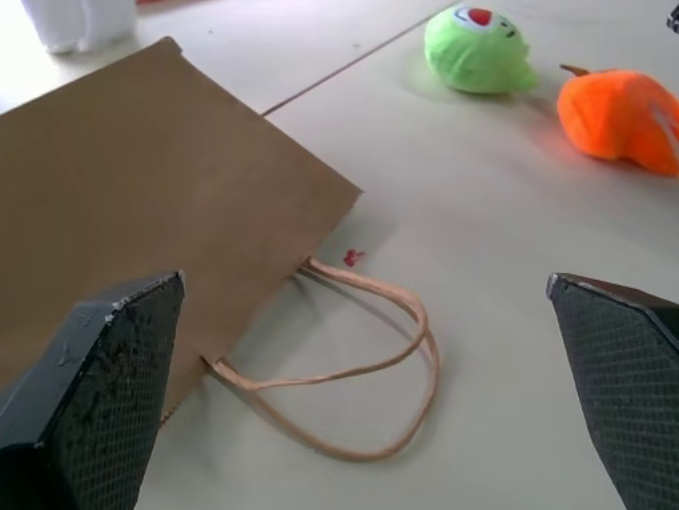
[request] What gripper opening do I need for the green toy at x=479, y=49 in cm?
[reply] 7.9 cm
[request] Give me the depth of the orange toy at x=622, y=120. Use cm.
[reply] 33.8 cm
